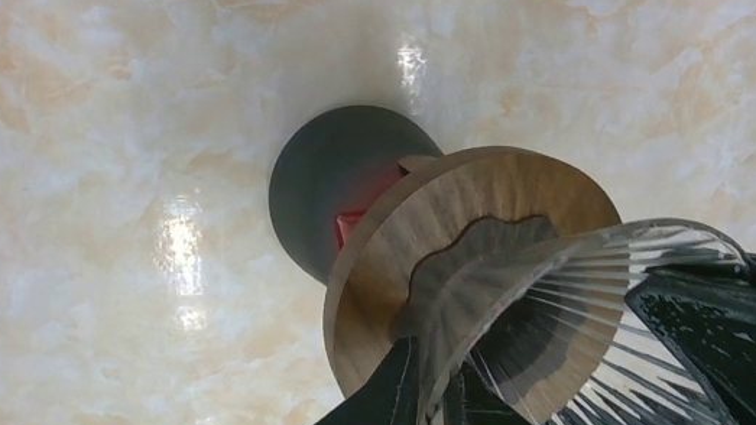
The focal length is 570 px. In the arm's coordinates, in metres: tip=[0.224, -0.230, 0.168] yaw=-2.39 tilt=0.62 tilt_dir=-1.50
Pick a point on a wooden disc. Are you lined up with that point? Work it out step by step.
Wooden disc: at (428, 207)
Where the gripper would land if it went straight down: (322, 235)
Gap right in the picture: about 0.005 m
Gap up in the picture: about 0.036 m
Picture right, in the arm's axes = (cos(yaw), sin(yaw)) = (cos(-2.39), sin(-2.39)) = (-0.731, -0.683)
Picture up, in the arm's axes = (-sin(yaw), cos(yaw)) = (0.683, -0.731)
Move = gap right * picture right + gap up * picture up = 0.005 * (-0.731, -0.683) + 0.036 * (0.683, -0.731) = (0.021, -0.030) m
New position = tip + move = (0.224, -0.230) + (0.021, -0.030) = (0.245, -0.260) m
Distance to move = sqrt(0.021^2 + (-0.030)^2) = 0.037 m
Lined up (within 0.02 m)? 0.037 >= 0.02, so no
